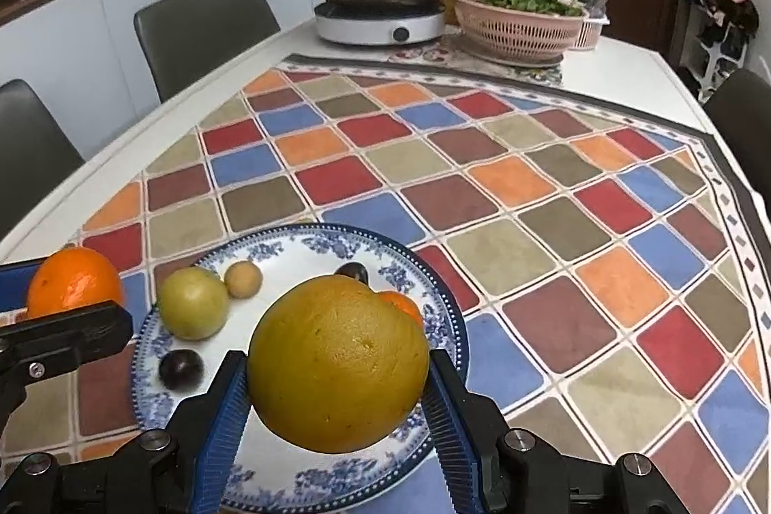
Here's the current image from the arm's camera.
Operator: Does the yellow-green fruit located at <335, 363> stretch wider than 9 cm?
A) No B) Yes
Robot: A)
Operator: What's the distance to the plate located at <279, 476> from the camera position?
A) 10 cm B) 39 cm C) 20 cm
Robot: C)
